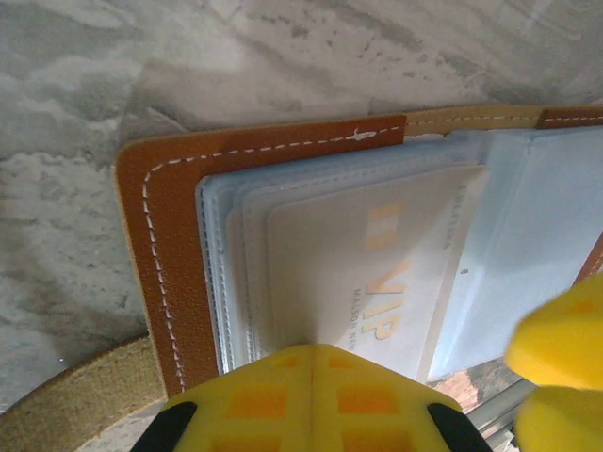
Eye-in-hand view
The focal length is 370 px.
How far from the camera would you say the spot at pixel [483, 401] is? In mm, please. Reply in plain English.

The camera is separated from the spot at pixel [483, 401] by 238 millimetres.

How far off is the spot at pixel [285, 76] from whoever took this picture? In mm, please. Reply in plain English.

The spot at pixel [285, 76] appears at a camera distance of 65 millimetres.

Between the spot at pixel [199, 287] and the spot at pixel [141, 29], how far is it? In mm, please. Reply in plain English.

The straight-line distance between the spot at pixel [141, 29] and the spot at pixel [199, 287] is 45 millimetres.

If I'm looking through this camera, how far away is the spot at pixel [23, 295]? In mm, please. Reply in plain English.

The camera depth at the spot at pixel [23, 295] is 61 millimetres.

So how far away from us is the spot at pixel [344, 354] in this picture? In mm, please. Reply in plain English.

The camera depth at the spot at pixel [344, 354] is 82 millimetres.

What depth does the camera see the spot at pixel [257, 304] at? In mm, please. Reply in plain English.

Along the camera's viewing axis, the spot at pixel [257, 304] is 78 millimetres out.

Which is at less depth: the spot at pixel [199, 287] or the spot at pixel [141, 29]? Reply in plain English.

Between the spot at pixel [199, 287] and the spot at pixel [141, 29], the lens is nearest to the spot at pixel [141, 29].

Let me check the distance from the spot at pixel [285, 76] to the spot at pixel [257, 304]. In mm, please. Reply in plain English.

The distance separating the spot at pixel [285, 76] and the spot at pixel [257, 304] is roughly 45 millimetres.

